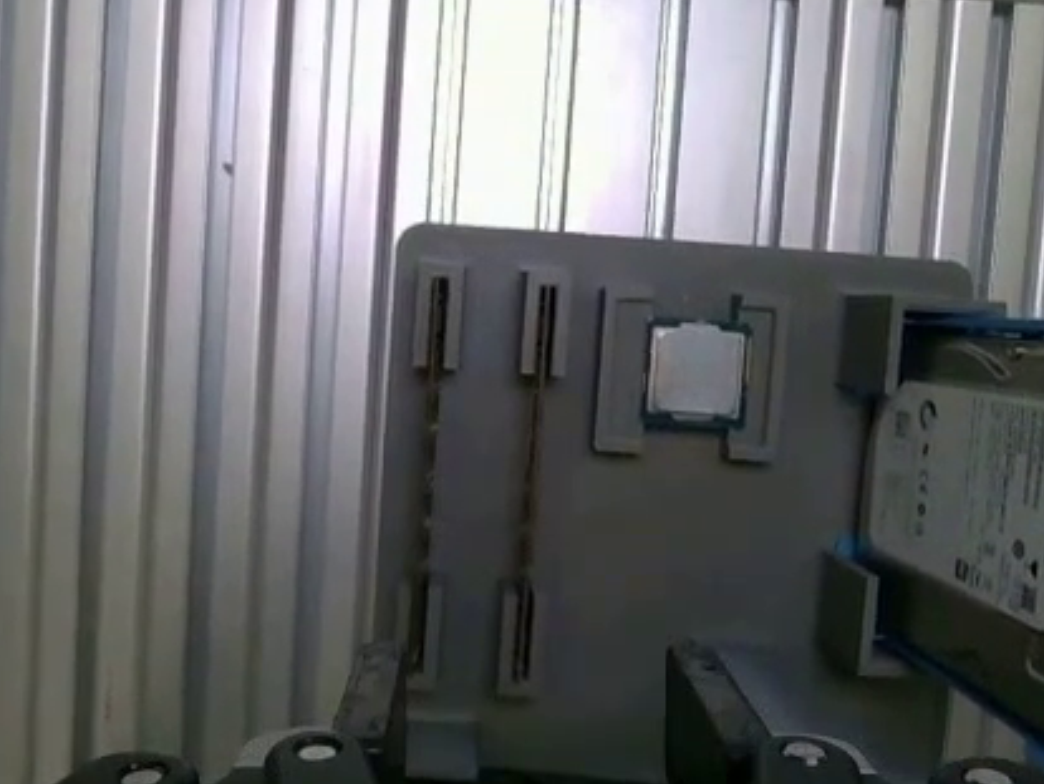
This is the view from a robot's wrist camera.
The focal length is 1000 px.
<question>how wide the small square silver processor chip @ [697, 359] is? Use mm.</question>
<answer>It measures about 33 mm.</answer>
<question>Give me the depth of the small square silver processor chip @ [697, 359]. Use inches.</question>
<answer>It's about 13.4 in away.</answer>
